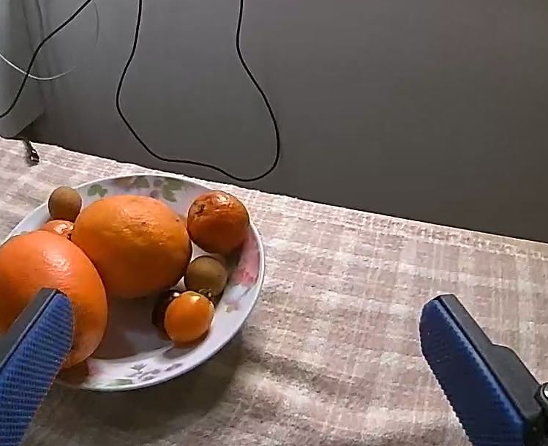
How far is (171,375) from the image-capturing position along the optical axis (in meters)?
0.212

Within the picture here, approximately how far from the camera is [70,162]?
40.4 cm

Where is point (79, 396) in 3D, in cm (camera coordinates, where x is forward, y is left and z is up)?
(23.0, 10.9, -10.3)

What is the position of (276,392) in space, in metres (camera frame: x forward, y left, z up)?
(0.241, -0.003, -0.095)

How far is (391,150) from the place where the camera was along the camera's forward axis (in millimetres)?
621

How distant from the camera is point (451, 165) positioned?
61.3 cm

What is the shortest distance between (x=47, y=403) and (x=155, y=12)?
0.524m

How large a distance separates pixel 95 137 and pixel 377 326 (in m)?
0.633

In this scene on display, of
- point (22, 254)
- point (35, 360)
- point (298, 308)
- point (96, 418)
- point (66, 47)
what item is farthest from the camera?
point (66, 47)

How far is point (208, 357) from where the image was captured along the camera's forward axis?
0.730ft

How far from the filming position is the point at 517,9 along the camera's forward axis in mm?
445

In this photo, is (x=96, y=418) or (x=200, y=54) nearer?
(x=96, y=418)

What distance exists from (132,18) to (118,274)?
0.477 metres

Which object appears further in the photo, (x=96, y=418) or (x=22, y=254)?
(x=96, y=418)

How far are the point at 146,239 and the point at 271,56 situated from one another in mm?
407

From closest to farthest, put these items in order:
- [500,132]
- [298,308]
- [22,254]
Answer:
1. [22,254]
2. [298,308]
3. [500,132]

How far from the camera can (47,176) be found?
383mm

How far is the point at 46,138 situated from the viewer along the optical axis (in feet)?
2.535

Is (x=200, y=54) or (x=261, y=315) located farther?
(x=200, y=54)

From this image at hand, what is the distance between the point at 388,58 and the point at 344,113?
0.333 feet

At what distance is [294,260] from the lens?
0.321m

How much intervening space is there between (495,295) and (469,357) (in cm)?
23.7

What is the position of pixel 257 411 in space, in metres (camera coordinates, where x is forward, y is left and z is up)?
(0.231, 0.008, -0.104)
